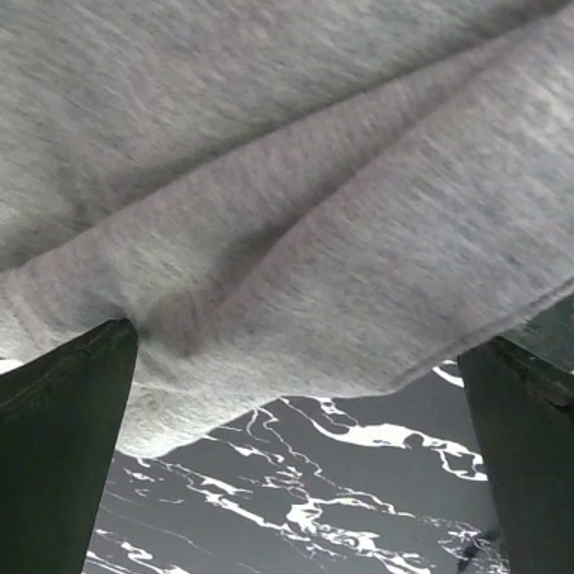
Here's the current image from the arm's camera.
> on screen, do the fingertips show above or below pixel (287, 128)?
below
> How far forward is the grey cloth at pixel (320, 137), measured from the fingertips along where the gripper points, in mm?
12 millimetres
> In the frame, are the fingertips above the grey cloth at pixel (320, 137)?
no
